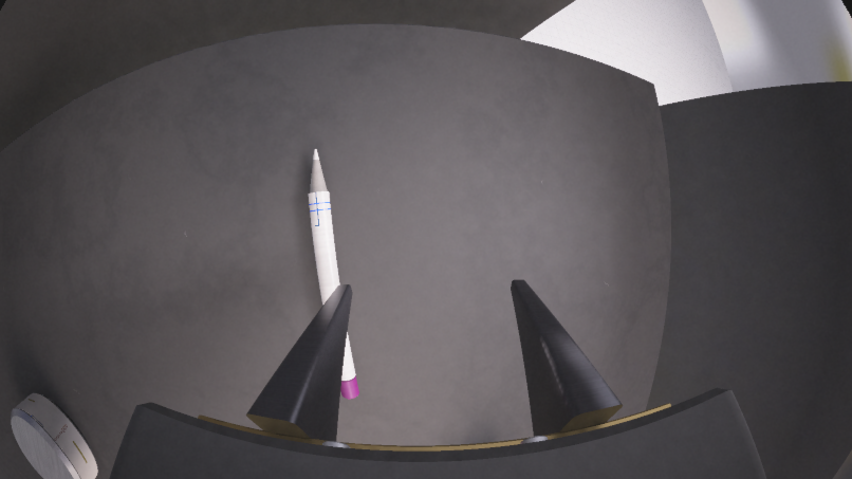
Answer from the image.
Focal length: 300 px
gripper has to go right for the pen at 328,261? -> No
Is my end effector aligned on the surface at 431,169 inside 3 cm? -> Yes
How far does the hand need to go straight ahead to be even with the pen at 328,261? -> Approx. 2.9 cm
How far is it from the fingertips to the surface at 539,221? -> Approx. 10.7 cm
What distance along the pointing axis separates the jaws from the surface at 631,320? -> Approx. 7.0 cm
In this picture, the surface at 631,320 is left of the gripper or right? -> Right
